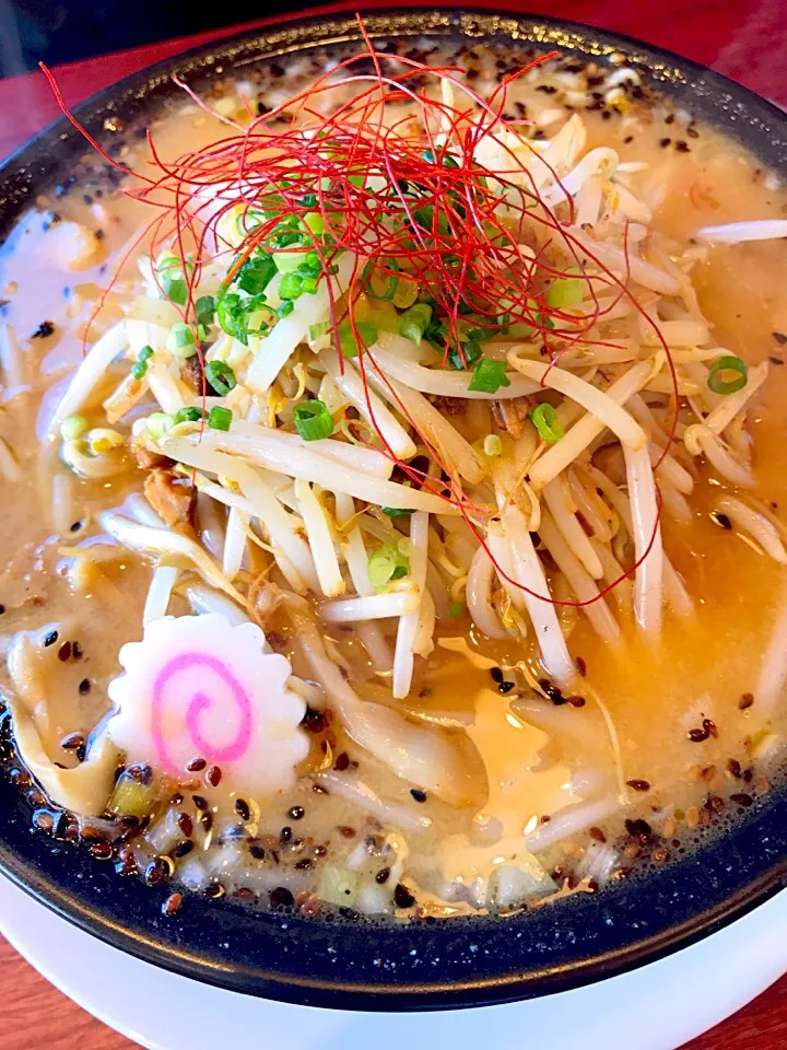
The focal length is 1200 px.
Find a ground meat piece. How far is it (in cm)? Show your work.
Location: (171, 498)
Edge pixels: (153, 468), (190, 529)
Apparent size = √((190 − 153)² + (529 − 468)²) = 71 px
Physical size ≈ 1.7 cm
Depth = focal length × physical size ÷ apparent size = 1200 × 1.7 ÷ 71 = 28.7 cm
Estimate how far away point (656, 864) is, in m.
0.23
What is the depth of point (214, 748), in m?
0.25
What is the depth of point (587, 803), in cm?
24.7
